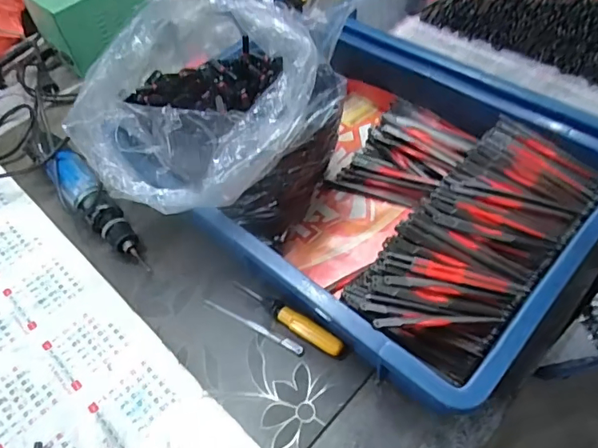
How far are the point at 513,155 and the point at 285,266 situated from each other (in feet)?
0.771

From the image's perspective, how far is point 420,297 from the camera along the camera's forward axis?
14.31 inches

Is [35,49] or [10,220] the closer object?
[10,220]

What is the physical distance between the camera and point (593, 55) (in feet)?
1.955

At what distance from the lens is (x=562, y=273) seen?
374 mm

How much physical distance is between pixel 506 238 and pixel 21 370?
431 millimetres

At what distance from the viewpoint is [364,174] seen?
20.87 inches

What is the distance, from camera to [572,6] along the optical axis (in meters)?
0.590

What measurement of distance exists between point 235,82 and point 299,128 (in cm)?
12.2

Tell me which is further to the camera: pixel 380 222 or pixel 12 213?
pixel 12 213

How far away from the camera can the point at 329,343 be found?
1.352ft

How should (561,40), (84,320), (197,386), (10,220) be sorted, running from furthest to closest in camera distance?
(561,40) → (10,220) → (84,320) → (197,386)

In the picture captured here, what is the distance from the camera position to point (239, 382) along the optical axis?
41.0cm

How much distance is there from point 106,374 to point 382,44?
0.457 m

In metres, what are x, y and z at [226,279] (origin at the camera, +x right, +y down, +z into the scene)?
(-0.069, 0.053, 0.471)

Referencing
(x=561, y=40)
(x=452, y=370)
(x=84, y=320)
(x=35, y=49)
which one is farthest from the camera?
(x=35, y=49)

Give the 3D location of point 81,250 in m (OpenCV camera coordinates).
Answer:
(-0.226, 0.028, 0.509)

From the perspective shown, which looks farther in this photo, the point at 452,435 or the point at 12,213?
the point at 12,213

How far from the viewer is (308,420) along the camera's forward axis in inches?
15.10

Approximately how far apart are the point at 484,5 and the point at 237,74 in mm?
365

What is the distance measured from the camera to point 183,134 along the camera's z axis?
41.8cm

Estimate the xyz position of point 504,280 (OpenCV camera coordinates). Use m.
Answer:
(0.159, 0.044, 0.380)

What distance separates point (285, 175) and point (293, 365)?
0.168 meters
